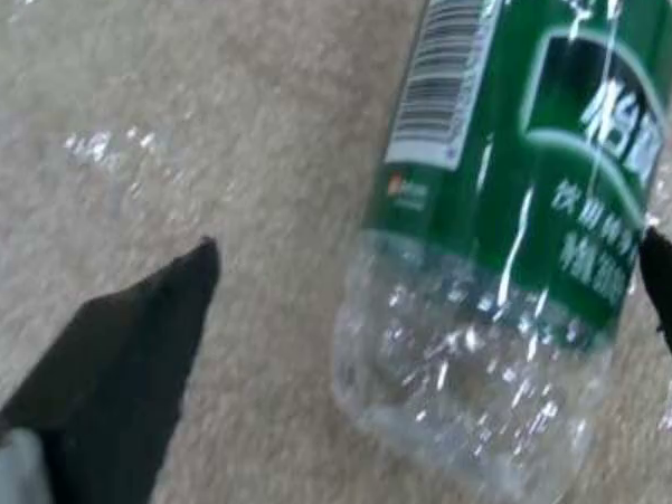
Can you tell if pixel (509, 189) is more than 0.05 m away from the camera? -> yes
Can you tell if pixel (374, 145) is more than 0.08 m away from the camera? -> yes
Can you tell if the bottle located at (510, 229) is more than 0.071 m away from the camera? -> yes
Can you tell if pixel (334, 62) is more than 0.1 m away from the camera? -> yes
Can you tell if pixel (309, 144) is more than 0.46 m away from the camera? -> no
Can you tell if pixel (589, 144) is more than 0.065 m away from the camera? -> yes
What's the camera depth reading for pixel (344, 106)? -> The z-distance from the camera to pixel (344, 106) is 0.186 m.
